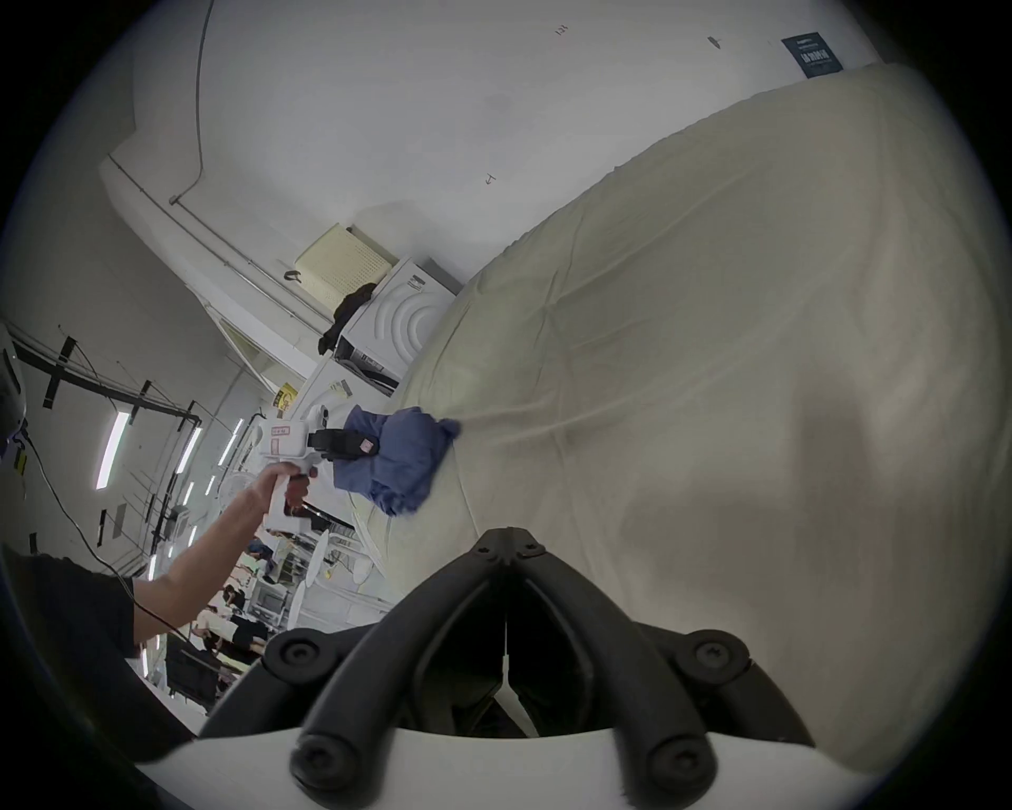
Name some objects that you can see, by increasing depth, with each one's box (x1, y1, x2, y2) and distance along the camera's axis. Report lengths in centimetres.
black cloth: [318, 283, 376, 355], 123.6 cm
white washing machine: [342, 259, 455, 381], 132.8 cm
beige laundry basket: [295, 224, 391, 311], 135.3 cm
white chair: [329, 533, 373, 585], 174.0 cm

